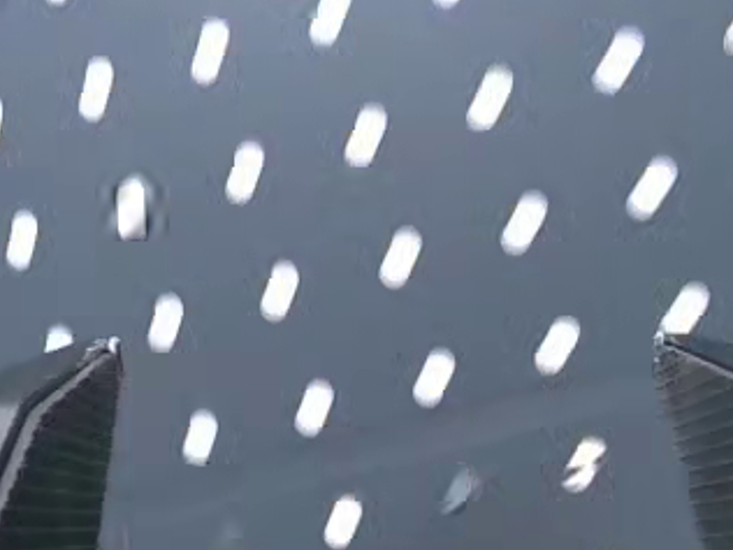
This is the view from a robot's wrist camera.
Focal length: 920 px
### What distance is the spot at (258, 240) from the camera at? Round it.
The depth is 16 cm.

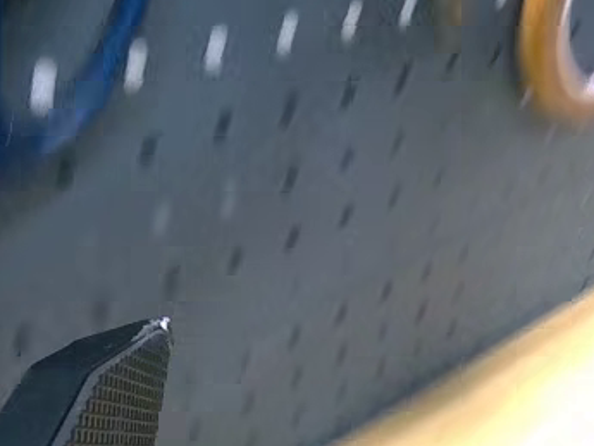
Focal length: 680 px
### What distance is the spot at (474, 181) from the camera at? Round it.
The depth is 28 cm.

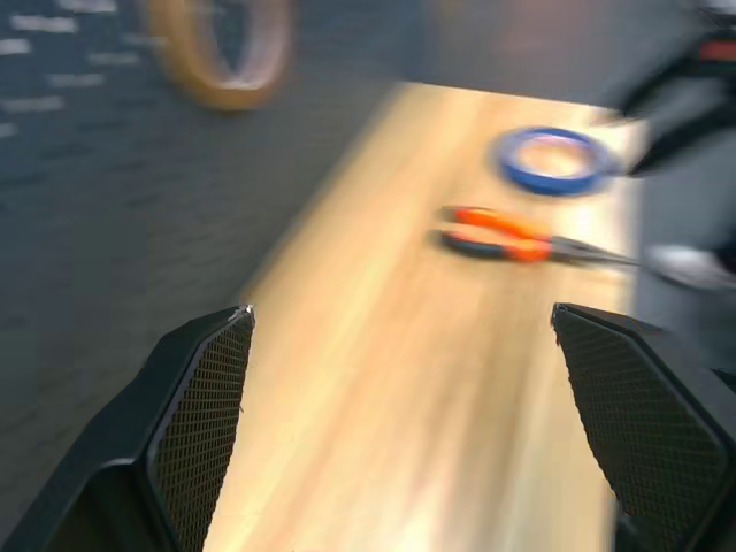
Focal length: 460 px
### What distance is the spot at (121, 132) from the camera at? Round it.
The depth is 22 cm.

